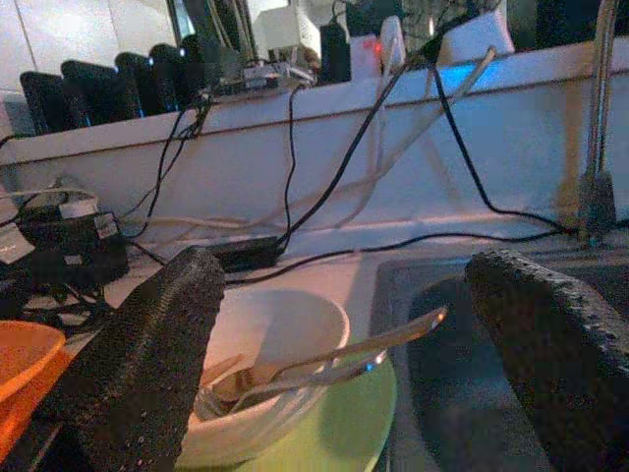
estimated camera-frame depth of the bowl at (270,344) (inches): 11.8
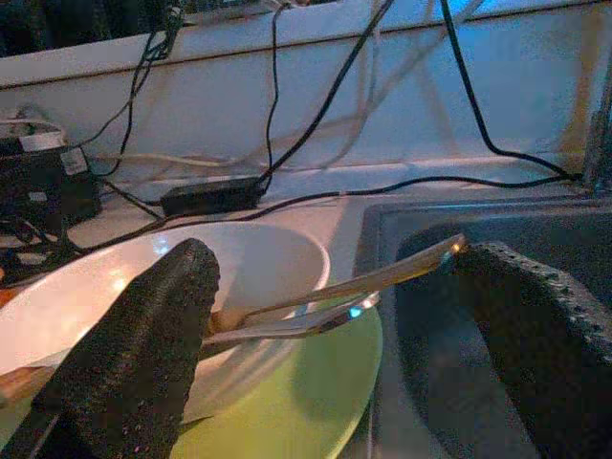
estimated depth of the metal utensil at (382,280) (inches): 4.4
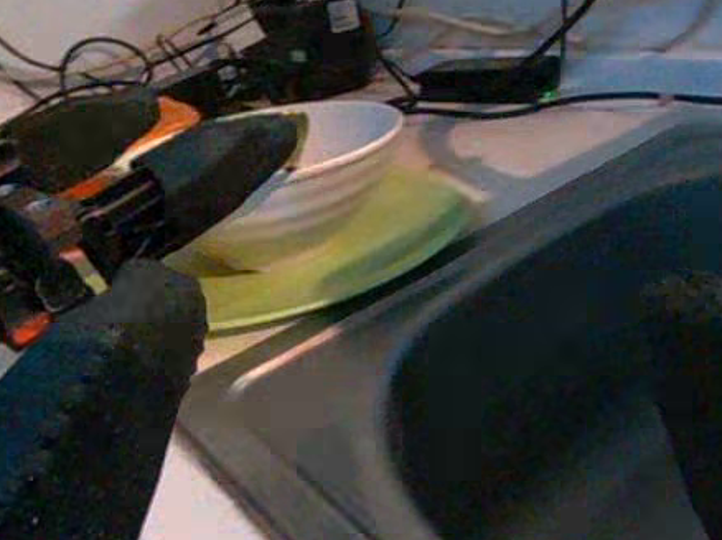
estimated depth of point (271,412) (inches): 10.1
